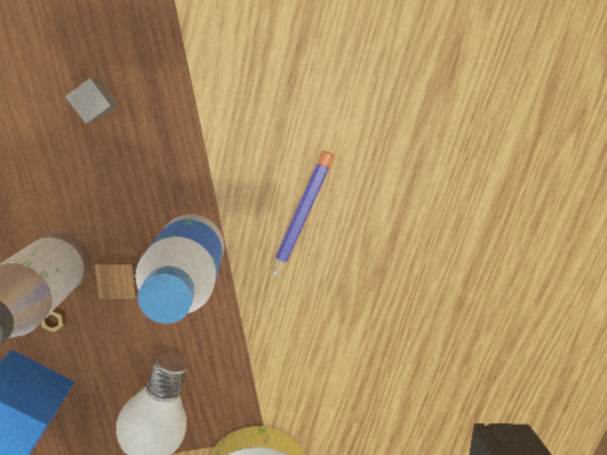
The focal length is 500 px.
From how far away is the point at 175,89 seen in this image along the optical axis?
1.137 feet

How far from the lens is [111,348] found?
1.290ft

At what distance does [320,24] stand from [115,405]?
0.335 meters

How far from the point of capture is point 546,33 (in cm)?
35.4

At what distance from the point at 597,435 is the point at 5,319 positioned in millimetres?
472

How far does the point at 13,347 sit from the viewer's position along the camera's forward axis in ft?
1.271

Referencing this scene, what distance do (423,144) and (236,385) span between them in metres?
0.240

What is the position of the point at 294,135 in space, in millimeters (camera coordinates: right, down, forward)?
(-7, -65, 360)

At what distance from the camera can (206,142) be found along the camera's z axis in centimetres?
35.7

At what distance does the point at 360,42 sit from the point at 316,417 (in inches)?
11.68

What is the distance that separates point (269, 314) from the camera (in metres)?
0.395

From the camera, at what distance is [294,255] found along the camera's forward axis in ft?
1.259

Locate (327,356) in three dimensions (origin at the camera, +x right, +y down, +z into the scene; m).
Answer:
(0.019, 0.105, 0.408)

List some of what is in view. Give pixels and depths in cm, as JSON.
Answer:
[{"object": "nut", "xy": [54, 326], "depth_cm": 37.9}, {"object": "bulb", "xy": [155, 413], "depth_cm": 36.2}, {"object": "bottle", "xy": [179, 269], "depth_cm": 28.5}, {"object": "cube", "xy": [91, 101], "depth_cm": 32.5}, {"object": "block", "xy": [118, 275], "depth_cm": 35.1}, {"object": "pencil", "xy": [303, 209], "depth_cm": 36.5}]

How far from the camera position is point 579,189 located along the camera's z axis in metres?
0.385
